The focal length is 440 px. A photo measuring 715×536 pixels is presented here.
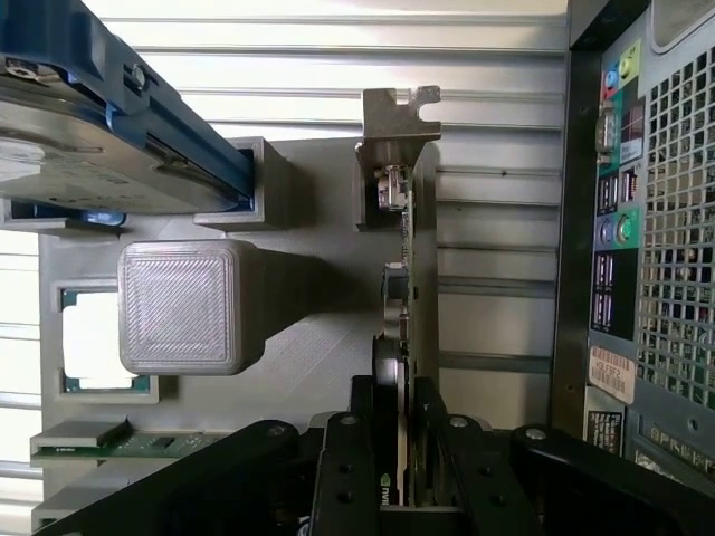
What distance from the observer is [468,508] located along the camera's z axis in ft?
0.240

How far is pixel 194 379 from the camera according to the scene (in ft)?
0.777

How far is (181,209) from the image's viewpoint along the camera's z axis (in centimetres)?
21.6

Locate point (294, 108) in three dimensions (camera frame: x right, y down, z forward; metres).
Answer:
(-0.034, -0.090, 0.240)

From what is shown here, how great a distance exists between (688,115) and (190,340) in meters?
0.169

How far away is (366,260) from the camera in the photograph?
9.03 inches

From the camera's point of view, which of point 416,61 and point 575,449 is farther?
point 416,61

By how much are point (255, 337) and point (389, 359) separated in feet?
0.201

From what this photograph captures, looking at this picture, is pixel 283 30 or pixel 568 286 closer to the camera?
pixel 568 286

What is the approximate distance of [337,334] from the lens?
0.230m

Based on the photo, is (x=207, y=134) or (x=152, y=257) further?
(x=207, y=134)

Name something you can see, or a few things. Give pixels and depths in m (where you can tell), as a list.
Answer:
- gpu (407, 240)
- grey fixture (312, 323): 0.232 m
- grey post (184, 307): 0.091 m

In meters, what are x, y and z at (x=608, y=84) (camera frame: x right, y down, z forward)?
(0.116, -0.087, 0.201)

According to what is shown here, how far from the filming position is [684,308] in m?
0.143

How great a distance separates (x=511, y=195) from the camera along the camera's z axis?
23.1 cm

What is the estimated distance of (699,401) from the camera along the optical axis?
13.4cm

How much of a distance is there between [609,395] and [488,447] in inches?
4.96

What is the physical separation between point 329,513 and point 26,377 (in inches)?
10.22
